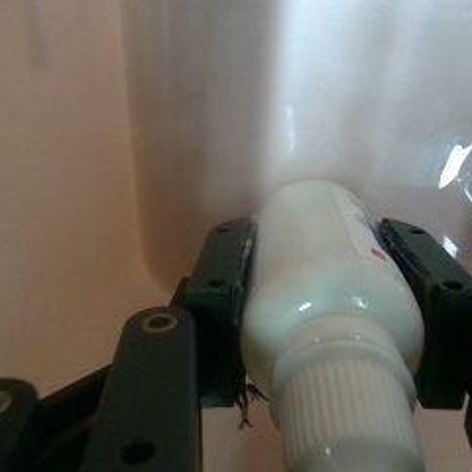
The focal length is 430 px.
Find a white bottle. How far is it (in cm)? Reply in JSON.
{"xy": [333, 329], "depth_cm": 6.6}
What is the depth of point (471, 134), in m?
0.109
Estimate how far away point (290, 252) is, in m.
0.077
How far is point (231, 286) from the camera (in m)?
0.076
